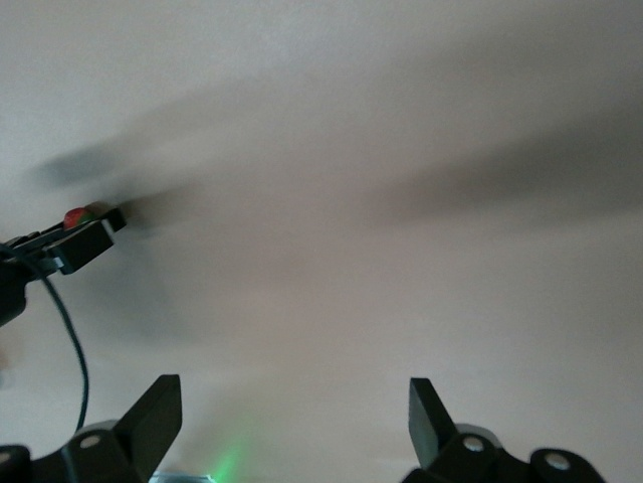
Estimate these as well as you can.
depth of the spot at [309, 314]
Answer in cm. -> 43.4 cm
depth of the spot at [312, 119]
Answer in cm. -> 32.0 cm
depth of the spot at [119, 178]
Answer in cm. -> 39.7 cm
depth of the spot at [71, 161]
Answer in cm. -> 39.9 cm
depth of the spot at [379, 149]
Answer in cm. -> 32.0 cm
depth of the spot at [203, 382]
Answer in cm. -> 55.2 cm
